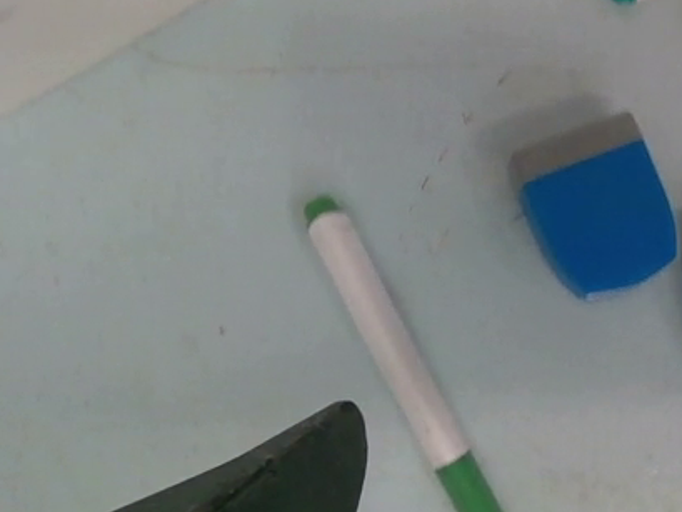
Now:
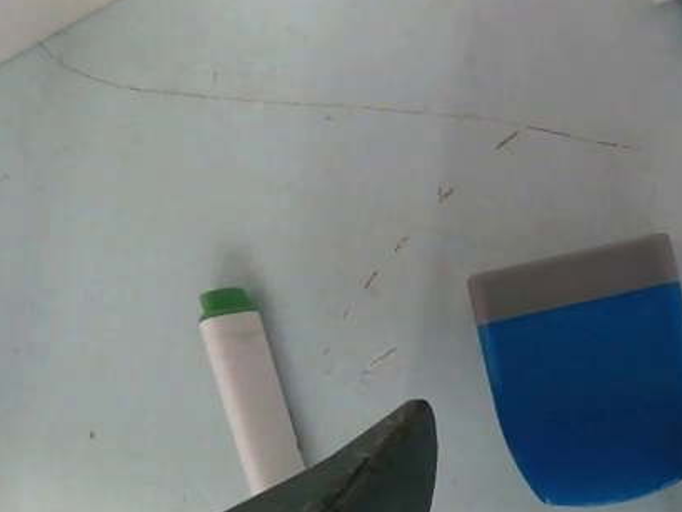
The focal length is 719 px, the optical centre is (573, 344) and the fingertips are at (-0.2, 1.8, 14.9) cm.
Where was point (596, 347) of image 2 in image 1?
[601, 184]
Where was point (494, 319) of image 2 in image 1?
[529, 180]
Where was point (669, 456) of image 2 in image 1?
[657, 249]
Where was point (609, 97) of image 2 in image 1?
[566, 43]
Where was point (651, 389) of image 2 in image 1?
[638, 205]
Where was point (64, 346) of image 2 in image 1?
[187, 266]
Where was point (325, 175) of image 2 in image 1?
[378, 115]
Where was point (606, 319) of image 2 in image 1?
[603, 166]
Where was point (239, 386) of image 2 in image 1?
[349, 264]
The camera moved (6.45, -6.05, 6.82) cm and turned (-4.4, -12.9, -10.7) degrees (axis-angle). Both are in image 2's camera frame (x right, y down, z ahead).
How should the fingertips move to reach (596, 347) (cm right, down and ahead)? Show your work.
Same point in image 1: (601, 184)
Lens distortion: small
Without the rotation = (601, 184) rotated by (4.4, 12.9, 10.7) degrees = (806, 142)
Disparity in x = 806 - 596 = 210 px
Pixels from centre = 806 - 573 = 233 px
Depth = (focal length * move right - pixels from centre * move ahead) / disparity = (719 * 6.45 - 233 * 6.82) / 210 = (4637.55 - 1589.06) / 210 = 3048.49 / 210 = 14.5 cm
Right of the camera = (x - centre x) * depth / focal length = (596 - 573) * 14.5 / 719 = 0.5 cm
Down from the camera = (y - centre y) * depth / focal length = (347 - 344) * 14.5 / 719 = 0.1 cm
From the fingertips = (right, down, depth) - fingertips = (0.5, 0.1, 14.5) - (-0.2, 1.8, 14.9) = (0.7, -1.7, -0.4) cm
Would closing now pinch that exact spot? maybe
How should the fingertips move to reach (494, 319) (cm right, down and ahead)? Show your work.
Same point in image 1: (529, 180)
Lens distortion: small
Without the rotation = (529, 180) rotated by (4.4, 12.9, 10.7) degrees = (730, 127)
Disparity in x = 730 - 494 = 236 px
Pixels from centre = 730 - 573 = 157 px
Depth = (focal length * move right - pixels from centre * move ahead) / disparity = (719 * 6.45 - 157 * 6.82) / 236 = (4637.55 - 1070.74) / 236 = 3566.81 / 236 = 15.1 cm
Right of the camera = (x - centre x) * depth / focal length = (494 - 573) * 15.1 / 719 = -1.7 cm
Down from the camera = (y - centre y) * depth / focal length = (319 - 344) * 15.1 / 719 = -0.5 cm
From the fingertips = (right, down, depth) - fingertips = (-1.7, -0.5, 15.1) - (-0.2, 1.8, 14.9) = (-1.5, -2.3, 0.2) cm
Would closing now pinch that exact spot? no
